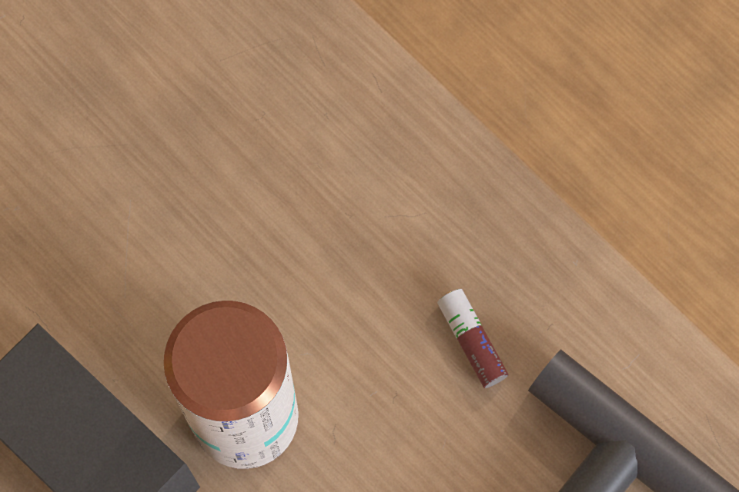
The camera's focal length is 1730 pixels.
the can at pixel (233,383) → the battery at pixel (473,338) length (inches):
7
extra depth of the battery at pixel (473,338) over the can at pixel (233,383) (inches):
5
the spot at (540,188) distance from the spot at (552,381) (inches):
4
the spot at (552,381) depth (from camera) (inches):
33
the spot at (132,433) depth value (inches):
31
